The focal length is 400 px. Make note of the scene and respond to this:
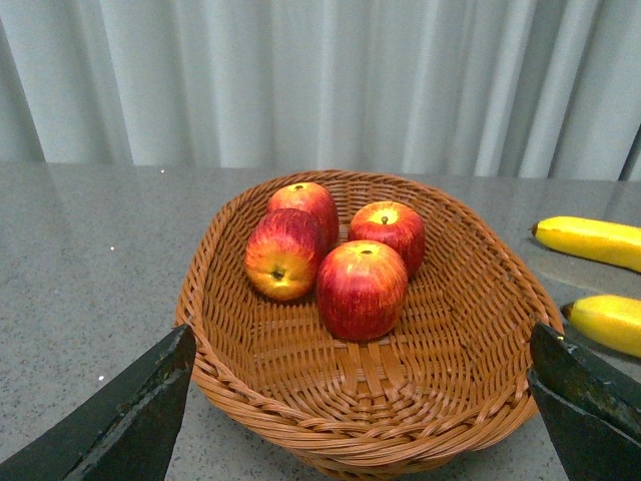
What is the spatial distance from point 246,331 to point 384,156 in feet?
1.54

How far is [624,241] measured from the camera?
407 millimetres

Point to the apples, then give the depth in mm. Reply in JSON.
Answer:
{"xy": [361, 288], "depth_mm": 270}

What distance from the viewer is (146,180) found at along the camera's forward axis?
24.04 inches

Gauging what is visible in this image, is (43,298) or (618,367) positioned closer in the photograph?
(618,367)

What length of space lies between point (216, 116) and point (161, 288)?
0.36 m

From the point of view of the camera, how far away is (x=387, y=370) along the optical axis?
10.70 inches

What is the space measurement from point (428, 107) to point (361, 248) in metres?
0.42

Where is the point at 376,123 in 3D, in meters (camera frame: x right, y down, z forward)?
(0.092, -0.200, 0.653)

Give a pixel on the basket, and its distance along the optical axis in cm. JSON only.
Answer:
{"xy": [371, 412], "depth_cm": 24.4}

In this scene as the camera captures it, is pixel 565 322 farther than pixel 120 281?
No

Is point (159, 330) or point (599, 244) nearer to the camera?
point (159, 330)

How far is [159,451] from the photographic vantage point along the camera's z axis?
8.2 centimetres

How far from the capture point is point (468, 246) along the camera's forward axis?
34.5 cm

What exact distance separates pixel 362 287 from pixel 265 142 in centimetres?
46.2

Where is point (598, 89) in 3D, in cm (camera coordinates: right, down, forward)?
(42.4, -23.9, 60.3)

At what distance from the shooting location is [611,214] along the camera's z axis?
539 mm

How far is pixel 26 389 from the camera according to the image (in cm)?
26.8

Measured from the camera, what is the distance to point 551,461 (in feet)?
0.75
